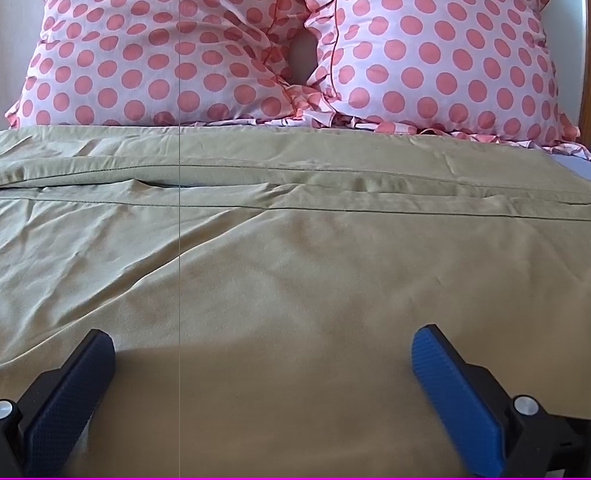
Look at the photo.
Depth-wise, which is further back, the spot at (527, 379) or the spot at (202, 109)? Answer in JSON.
{"answer": "spot at (202, 109)"}
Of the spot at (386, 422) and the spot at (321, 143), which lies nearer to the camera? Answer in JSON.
{"answer": "spot at (386, 422)"}
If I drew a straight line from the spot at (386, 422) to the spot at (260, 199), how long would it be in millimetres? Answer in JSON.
{"answer_mm": 152}
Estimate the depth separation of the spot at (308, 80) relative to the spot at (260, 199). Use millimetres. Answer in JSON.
{"answer_mm": 279}
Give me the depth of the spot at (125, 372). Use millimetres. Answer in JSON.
{"answer_mm": 102}
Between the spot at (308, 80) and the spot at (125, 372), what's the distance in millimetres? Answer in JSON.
{"answer_mm": 486}
